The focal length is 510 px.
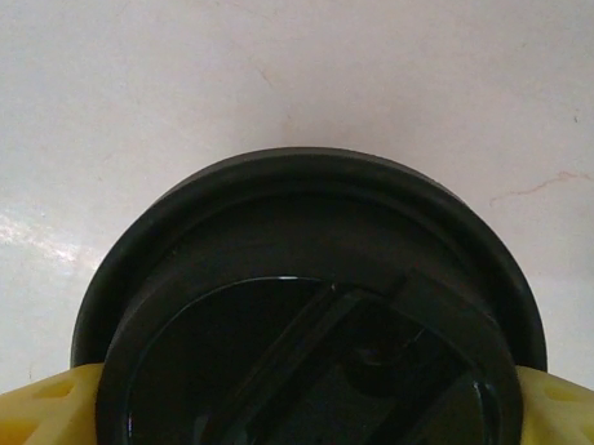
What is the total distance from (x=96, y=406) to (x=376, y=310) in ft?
0.156

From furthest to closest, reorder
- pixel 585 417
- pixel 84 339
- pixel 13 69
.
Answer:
pixel 13 69
pixel 84 339
pixel 585 417

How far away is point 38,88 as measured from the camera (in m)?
0.187

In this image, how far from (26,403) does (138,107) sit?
0.132 meters

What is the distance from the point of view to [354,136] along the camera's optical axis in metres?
0.190

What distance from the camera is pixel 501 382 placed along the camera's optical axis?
79 mm

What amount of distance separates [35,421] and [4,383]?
0.174 m

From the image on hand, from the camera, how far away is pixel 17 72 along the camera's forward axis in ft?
0.608

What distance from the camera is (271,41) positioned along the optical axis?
18.2cm

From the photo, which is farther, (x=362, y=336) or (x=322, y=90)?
(x=322, y=90)

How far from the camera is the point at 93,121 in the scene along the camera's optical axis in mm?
190

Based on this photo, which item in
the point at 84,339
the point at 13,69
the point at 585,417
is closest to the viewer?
the point at 585,417

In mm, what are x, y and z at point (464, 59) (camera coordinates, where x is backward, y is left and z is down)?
(-183, -61, -59)

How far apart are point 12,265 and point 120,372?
0.495 ft

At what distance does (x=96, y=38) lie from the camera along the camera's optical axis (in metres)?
0.182

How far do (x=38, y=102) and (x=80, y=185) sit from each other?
3.4 centimetres

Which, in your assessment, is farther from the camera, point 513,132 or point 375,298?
point 513,132

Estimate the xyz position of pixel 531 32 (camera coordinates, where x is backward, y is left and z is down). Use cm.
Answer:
(-18.0, -8.5, -6.9)

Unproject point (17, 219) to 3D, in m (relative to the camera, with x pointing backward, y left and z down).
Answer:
(-0.199, 0.110, -0.001)

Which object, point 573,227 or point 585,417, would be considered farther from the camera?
point 573,227

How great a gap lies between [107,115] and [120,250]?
112 millimetres

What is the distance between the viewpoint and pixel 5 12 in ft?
0.591

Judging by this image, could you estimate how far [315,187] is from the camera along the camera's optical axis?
9.1 centimetres
